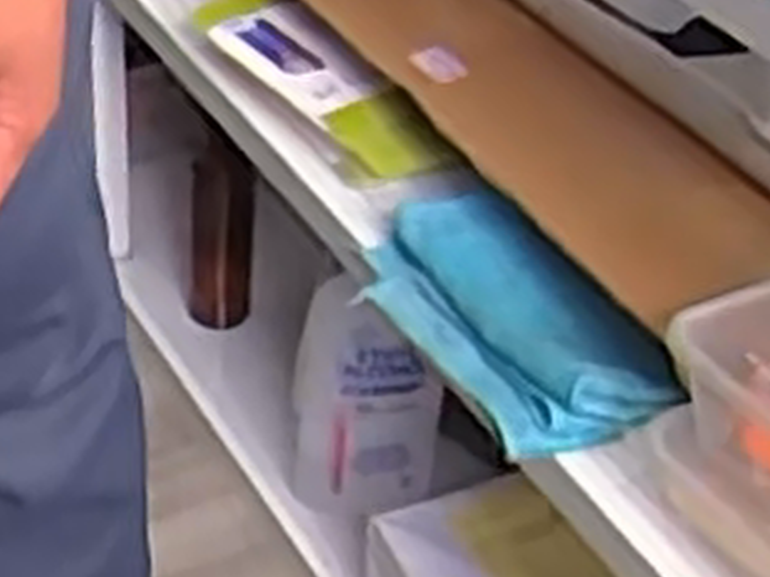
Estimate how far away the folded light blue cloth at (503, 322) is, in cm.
81.9
